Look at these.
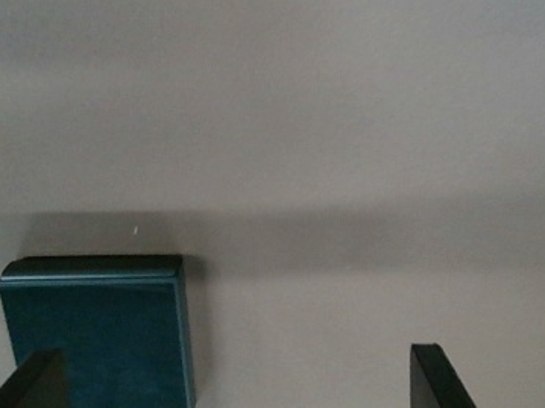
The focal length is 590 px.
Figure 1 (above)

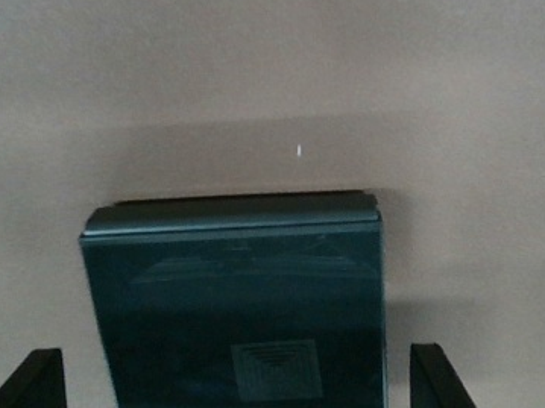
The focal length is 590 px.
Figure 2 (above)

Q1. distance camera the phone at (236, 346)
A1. 14.5 cm

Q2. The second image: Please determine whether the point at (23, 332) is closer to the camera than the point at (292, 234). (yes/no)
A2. no

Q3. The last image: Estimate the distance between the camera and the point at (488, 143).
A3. 13.9 cm

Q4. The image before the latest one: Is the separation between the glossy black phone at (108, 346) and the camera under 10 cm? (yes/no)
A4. no

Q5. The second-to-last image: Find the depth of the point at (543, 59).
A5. 20.5 cm

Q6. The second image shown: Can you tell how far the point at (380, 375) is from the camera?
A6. 14.6 cm

